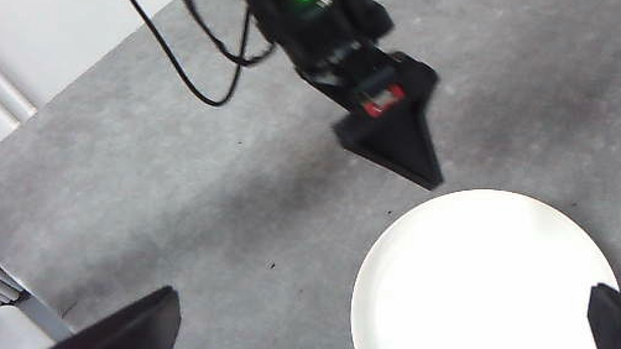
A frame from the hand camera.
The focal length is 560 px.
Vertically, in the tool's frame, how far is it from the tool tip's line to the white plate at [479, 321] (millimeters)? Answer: 201 down
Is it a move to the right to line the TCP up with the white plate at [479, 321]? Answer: Yes.
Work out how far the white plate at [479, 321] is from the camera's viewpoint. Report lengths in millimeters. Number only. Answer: 443
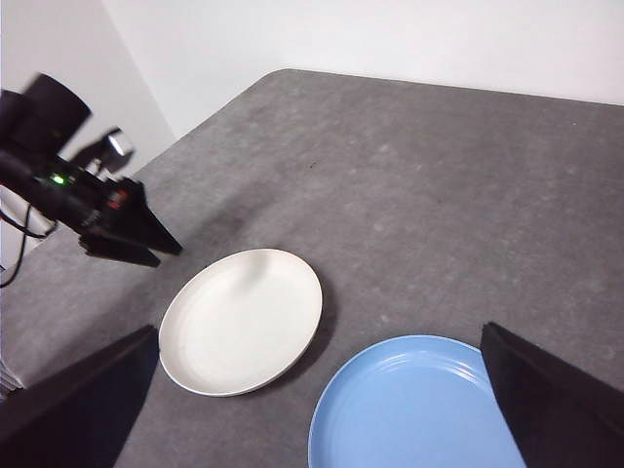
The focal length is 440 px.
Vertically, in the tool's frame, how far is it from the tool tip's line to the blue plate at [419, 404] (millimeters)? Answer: 227 down
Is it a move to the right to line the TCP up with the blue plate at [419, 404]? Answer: Yes.
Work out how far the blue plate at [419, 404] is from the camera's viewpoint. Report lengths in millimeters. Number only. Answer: 413
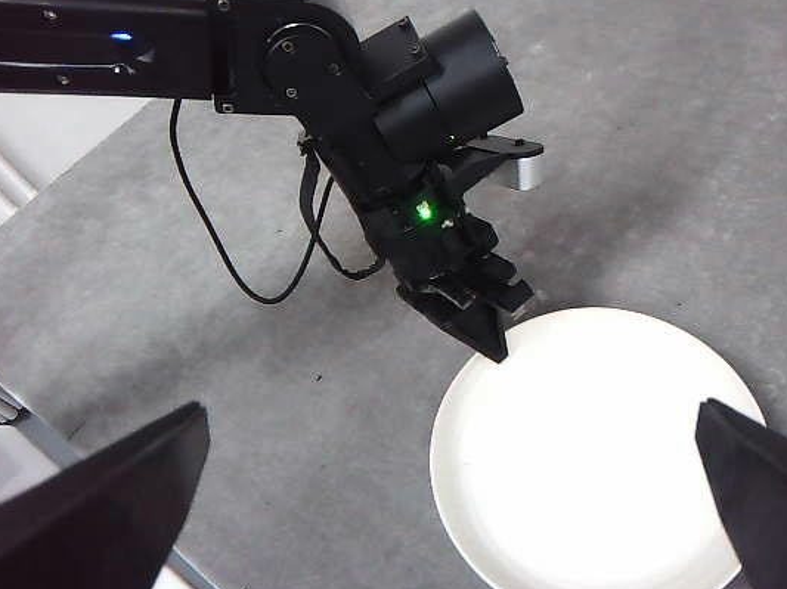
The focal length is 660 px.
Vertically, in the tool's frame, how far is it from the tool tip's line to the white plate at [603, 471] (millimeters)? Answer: 208 down
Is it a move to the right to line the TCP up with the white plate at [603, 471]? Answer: Yes.
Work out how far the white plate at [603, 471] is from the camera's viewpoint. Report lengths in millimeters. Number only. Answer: 427
